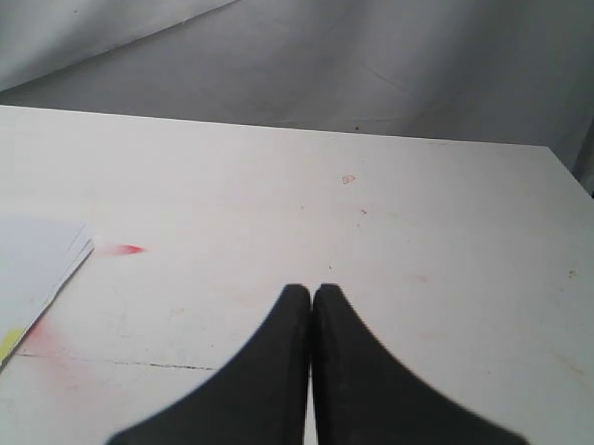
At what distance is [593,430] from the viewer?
312mm

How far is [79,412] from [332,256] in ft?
0.75

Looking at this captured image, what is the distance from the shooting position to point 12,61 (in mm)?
889

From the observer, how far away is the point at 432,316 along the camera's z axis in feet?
1.27

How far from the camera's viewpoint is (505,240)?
0.48 m

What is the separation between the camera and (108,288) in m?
0.39

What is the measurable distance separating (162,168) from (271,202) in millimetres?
141

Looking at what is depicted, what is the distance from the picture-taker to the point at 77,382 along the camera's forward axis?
0.32 metres

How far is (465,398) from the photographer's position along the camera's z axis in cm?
32.7

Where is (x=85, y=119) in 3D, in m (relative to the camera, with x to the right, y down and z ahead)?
(-0.282, -0.138, 0.666)

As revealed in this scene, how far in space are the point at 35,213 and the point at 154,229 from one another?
11.5cm

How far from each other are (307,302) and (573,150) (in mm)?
1034

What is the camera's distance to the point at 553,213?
532 mm

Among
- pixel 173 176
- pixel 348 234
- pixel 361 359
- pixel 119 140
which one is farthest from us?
pixel 119 140

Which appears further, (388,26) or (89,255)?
(388,26)

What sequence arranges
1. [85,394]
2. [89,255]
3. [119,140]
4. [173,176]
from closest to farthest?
[85,394] → [89,255] → [173,176] → [119,140]

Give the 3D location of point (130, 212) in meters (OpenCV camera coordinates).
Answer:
(-0.161, -0.009, 0.483)

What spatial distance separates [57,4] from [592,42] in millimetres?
916

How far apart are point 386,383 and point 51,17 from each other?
3.123ft

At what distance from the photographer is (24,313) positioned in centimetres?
36.2

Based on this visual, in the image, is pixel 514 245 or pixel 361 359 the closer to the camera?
pixel 361 359

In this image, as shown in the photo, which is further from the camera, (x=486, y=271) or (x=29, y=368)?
(x=486, y=271)

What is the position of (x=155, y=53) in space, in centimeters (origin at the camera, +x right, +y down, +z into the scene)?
(-25.3, -30.2, 88.6)
